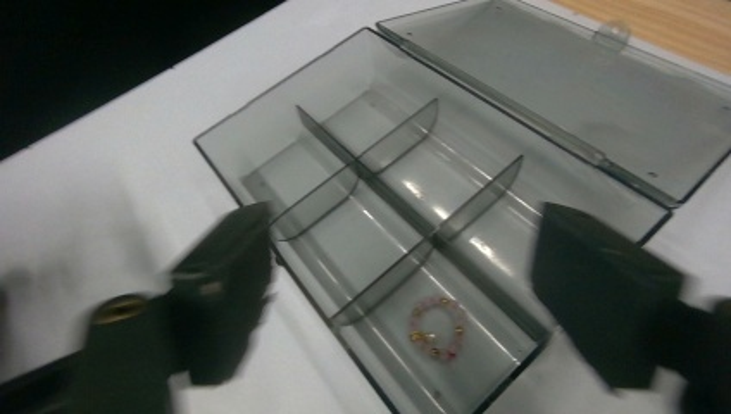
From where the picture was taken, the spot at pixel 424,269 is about 18.7 cm away.
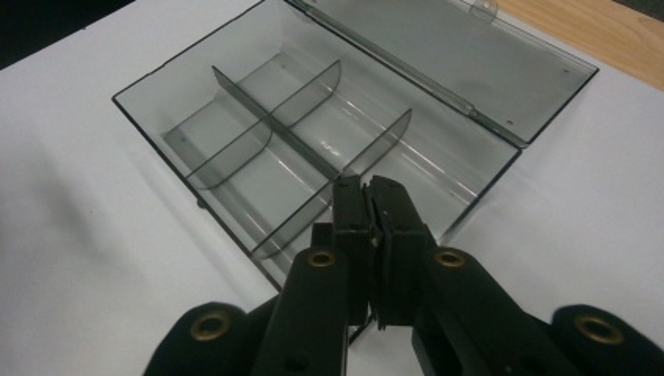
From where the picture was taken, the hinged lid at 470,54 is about 25.0 cm away.
